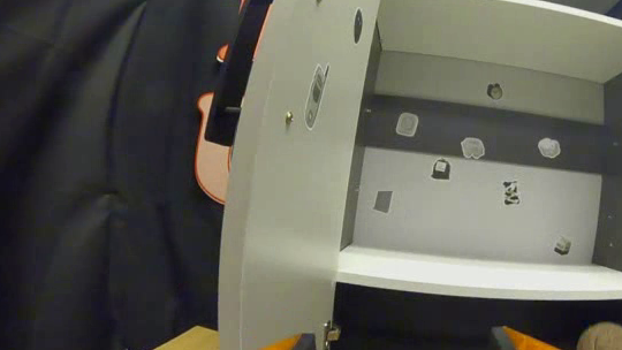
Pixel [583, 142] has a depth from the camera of 52 cm.
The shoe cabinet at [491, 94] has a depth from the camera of 56 cm.
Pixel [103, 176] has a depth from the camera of 88 cm.
